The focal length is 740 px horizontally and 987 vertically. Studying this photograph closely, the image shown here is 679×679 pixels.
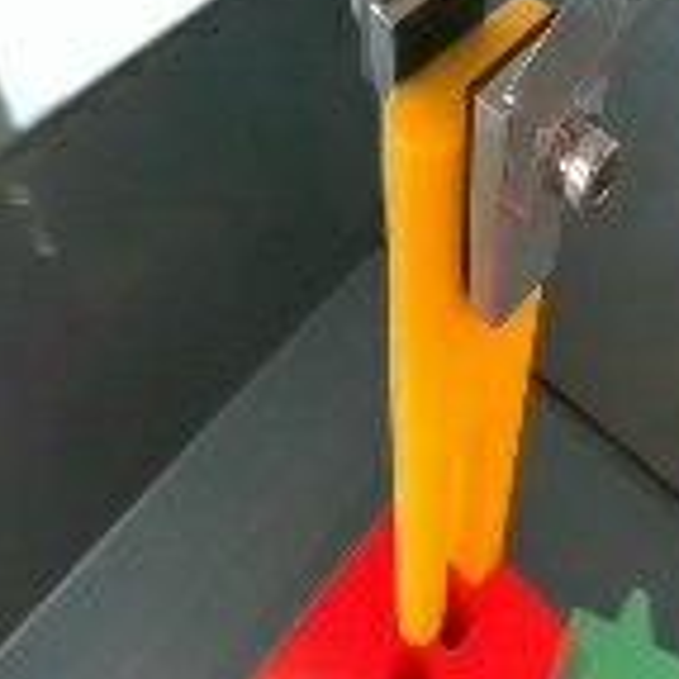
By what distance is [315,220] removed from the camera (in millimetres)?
445

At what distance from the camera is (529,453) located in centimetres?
40.1

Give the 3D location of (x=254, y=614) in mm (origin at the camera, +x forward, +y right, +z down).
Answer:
(370, -41, 102)

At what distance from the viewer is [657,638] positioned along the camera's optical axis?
34.3cm

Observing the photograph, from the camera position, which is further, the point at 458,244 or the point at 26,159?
the point at 26,159

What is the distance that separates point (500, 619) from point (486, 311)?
196mm

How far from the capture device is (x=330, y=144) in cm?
43.6

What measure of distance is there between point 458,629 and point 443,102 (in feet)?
0.795

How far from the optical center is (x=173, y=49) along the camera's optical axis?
356 mm

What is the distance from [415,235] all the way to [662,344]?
29.0 centimetres

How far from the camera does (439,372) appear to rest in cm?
16.0

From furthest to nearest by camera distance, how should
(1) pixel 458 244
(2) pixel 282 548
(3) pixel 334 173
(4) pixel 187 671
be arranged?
(3) pixel 334 173
(2) pixel 282 548
(4) pixel 187 671
(1) pixel 458 244

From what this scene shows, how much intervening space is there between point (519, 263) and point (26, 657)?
12.72 inches

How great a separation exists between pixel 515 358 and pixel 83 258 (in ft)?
0.781

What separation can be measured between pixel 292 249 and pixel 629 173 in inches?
7.56

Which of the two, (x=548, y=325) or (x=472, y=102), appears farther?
(x=548, y=325)

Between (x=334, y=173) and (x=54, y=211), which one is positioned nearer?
(x=54, y=211)

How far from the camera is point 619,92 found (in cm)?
38.7

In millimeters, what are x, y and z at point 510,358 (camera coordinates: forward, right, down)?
(177, 42, 3)

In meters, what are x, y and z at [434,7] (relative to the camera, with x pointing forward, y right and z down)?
(0.127, 0.016, -0.043)

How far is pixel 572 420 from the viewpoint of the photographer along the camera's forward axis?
409 mm

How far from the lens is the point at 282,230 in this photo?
1.408 ft

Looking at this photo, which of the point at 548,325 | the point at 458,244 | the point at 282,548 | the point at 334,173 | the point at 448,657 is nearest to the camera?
the point at 458,244
